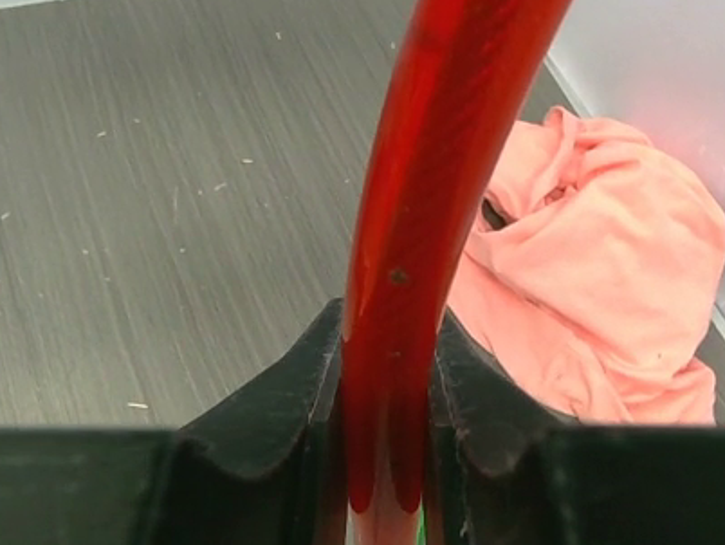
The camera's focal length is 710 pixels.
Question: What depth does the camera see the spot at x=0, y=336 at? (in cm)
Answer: 52.5

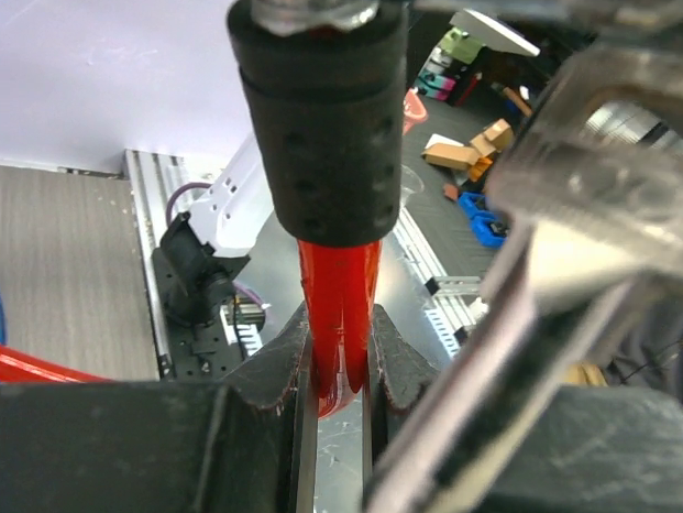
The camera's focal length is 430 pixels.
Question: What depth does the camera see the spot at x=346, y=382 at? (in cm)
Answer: 10.6

